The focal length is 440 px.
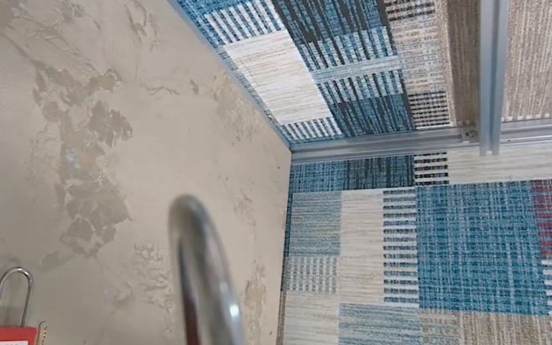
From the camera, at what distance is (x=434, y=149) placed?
0.896 m

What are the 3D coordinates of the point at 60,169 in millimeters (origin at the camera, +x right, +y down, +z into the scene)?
(-198, -3, 388)

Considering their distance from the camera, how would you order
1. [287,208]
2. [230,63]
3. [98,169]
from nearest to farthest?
[98,169] < [230,63] < [287,208]

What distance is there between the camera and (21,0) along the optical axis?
360mm

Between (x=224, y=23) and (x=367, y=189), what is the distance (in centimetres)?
44.9

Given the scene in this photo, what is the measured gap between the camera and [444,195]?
2.825 ft

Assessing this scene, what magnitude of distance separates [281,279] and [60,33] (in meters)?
0.592

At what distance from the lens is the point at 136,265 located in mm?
475

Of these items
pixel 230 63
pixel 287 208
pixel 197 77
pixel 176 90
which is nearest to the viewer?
pixel 176 90

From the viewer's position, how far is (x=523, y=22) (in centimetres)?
60.9

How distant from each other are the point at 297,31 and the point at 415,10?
167 mm

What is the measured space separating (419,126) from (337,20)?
1.079 feet

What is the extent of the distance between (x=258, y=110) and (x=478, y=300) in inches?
19.15

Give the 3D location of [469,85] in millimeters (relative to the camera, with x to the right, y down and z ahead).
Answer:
(316, -136, 752)

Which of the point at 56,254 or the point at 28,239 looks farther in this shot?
the point at 56,254

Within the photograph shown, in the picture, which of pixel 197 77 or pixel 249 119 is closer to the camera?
pixel 197 77

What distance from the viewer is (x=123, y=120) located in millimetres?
468

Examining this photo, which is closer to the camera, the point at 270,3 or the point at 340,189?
the point at 270,3

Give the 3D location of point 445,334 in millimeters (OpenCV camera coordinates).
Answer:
(282, 255, 775)

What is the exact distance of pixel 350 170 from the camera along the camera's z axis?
0.955 m

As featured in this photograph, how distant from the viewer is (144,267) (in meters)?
0.487

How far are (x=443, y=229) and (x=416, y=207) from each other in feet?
0.201

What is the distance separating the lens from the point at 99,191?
43.0cm
